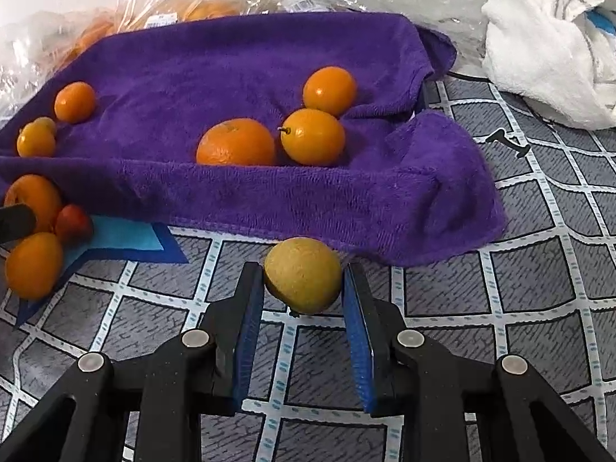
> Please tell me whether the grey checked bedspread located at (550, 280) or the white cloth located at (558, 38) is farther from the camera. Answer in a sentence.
Of the pair the grey checked bedspread located at (550, 280) and the white cloth located at (558, 38), the one farther out is the white cloth.
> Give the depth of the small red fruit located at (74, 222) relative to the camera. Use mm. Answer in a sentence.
The range from the camera to the small red fruit located at (74, 222) is 163 mm.
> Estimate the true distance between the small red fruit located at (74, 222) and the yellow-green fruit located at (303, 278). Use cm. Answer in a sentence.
Between the small red fruit located at (74, 222) and the yellow-green fruit located at (303, 278), the distance is 14 cm.
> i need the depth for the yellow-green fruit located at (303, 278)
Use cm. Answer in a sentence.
The yellow-green fruit located at (303, 278) sits 11 cm from the camera.
